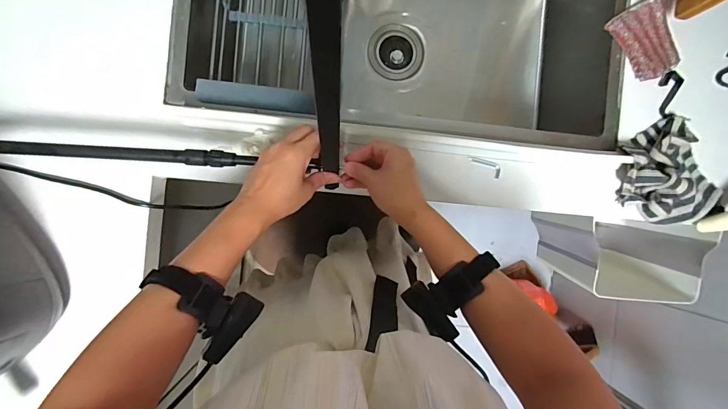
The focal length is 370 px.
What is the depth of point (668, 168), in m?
0.523
